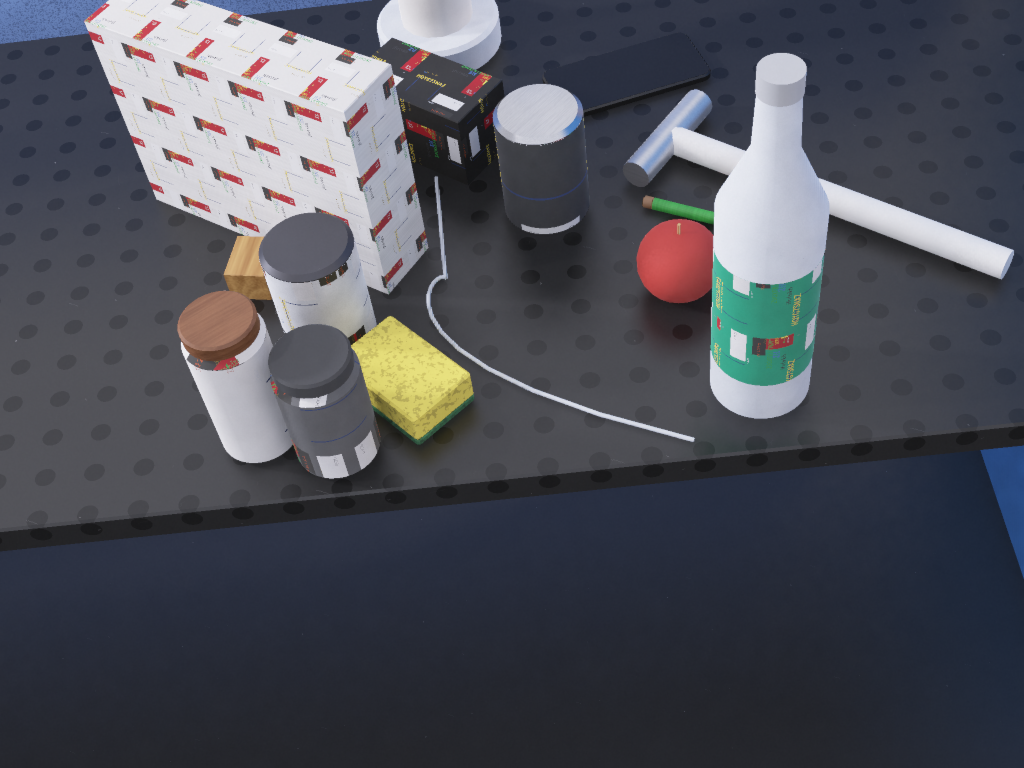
the depth at the jar at (x=234, y=374)? Report lengths in millimeters. Number only.
=> 974
Of the two, the box at (x=444, y=110) and the can at (x=317, y=275), which is closest to the camera?
=> can
What is the distance between the can at (x=317, y=275) and the block at (x=247, y=269), measured point to point? Report lengths in millimeters. Number only.
=> 143
distance from camera to the block at (x=247, y=269)? Report lengths in millimeters. Number only.
=> 1152
What is the depth value of the spot at pixel (x=375, y=376)? Report lengths in millimeters. Number only.
=> 1064
How far off is the spot at pixel (x=559, y=455) from whoever took this picture? Report lengths in millimeters. Number only.
=> 1040
How far is the spot at pixel (x=790, y=575) from where the picture was taken? Report lengths in millimeters. Number only.
=> 1714
